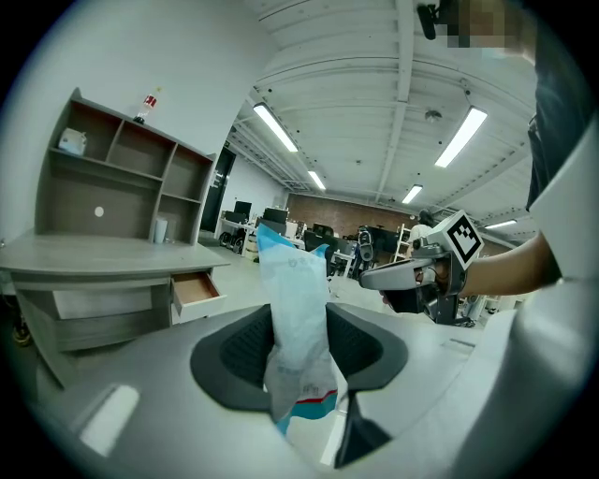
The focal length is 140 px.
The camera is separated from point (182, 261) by 50.5 centimeters.
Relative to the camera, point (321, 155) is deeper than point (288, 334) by 313.8 centimeters.
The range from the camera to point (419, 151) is 186.8 centimeters.
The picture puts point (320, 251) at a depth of 10.9 centimeters.
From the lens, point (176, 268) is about 43.7 centimeters away.
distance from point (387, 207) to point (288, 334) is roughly 557.2 centimeters
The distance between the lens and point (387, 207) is 452.7 centimeters.
